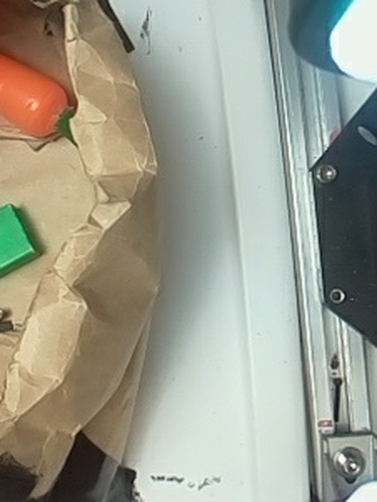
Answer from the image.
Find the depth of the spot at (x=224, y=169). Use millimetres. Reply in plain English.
295 mm, roughly.
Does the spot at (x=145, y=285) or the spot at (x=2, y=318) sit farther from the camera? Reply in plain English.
The spot at (x=2, y=318) is further.
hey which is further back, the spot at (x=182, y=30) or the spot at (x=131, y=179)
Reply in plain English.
Probably the spot at (x=182, y=30).
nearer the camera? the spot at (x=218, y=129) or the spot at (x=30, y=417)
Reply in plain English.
The spot at (x=30, y=417), I think.
